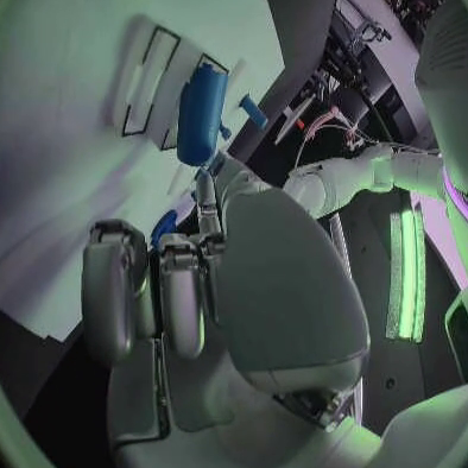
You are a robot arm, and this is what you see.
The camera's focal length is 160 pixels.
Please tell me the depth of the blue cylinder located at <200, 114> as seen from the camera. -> The camera is 10.0 cm from the blue cylinder located at <200, 114>.
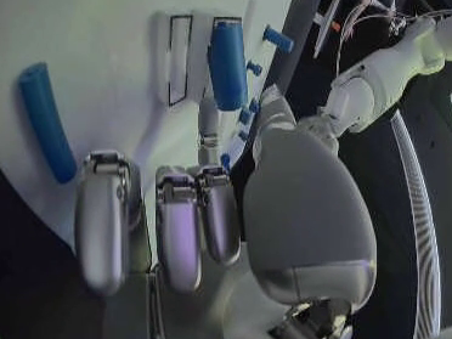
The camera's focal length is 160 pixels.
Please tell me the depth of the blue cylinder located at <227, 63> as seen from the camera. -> The camera is 12.5 cm from the blue cylinder located at <227, 63>.
